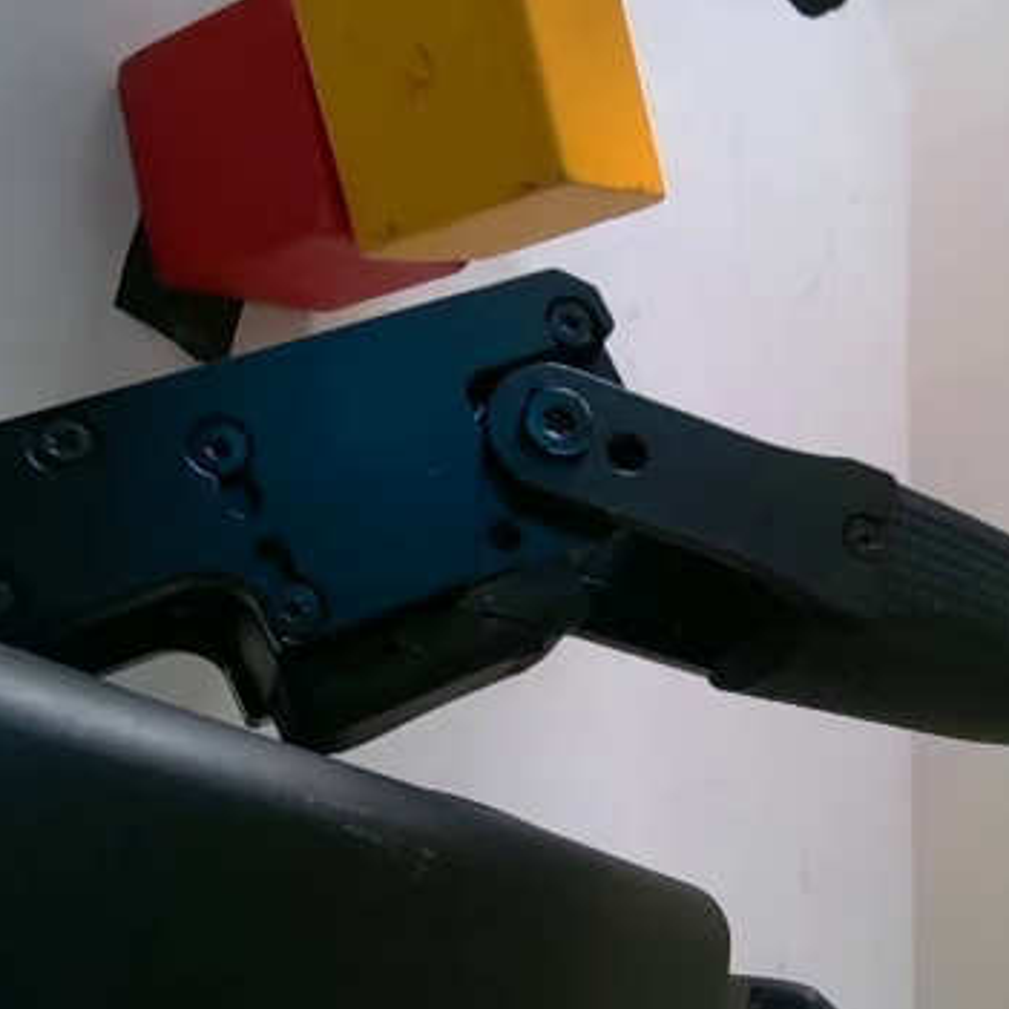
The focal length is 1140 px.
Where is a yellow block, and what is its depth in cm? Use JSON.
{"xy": [475, 64], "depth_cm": 19.4}
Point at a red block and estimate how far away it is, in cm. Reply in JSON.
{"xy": [245, 208], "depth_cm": 22.0}
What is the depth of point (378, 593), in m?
0.085
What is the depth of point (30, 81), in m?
0.213
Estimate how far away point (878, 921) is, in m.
0.599
